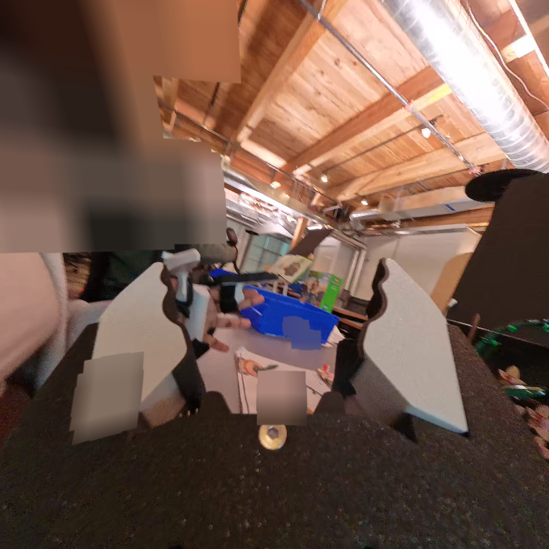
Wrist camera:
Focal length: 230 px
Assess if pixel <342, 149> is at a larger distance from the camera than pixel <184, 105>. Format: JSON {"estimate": false}
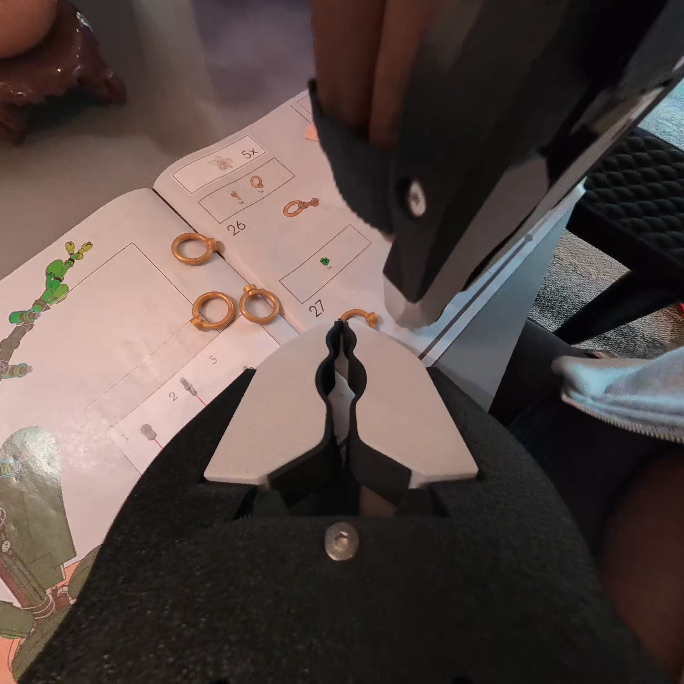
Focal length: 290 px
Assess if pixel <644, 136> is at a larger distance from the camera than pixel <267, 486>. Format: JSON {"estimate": true}
